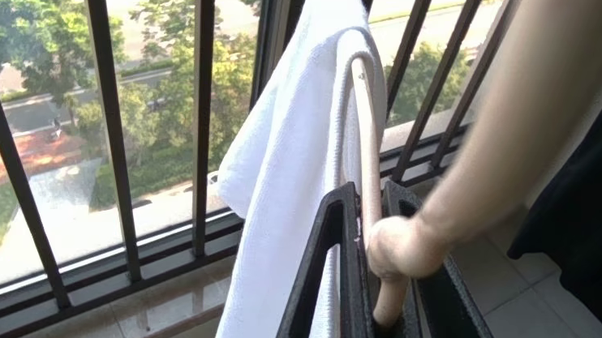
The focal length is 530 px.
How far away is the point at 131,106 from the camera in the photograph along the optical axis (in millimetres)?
657

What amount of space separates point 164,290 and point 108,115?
0.37 m

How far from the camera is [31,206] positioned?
2.146 feet

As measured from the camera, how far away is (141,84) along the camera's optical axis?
647mm

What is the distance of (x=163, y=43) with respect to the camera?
629mm

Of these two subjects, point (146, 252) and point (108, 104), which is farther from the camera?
point (146, 252)

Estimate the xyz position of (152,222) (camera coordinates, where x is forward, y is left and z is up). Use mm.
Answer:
(837, 231, -86)

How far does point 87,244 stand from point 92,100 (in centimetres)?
26.3

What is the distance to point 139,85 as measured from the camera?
64.5 cm

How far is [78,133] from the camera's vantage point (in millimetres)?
646

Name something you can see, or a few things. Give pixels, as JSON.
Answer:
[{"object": "cream hanger", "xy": [367, 127]}, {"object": "white T-shirt garment", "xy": [289, 151]}]

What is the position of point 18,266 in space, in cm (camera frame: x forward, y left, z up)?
(75.2, 39.8, -13.9)

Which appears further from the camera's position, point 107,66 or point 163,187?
point 163,187

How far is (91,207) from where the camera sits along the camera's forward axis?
74.5 cm

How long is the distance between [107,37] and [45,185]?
0.22 metres

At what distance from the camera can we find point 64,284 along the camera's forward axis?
777 mm

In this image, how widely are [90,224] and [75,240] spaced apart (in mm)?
33
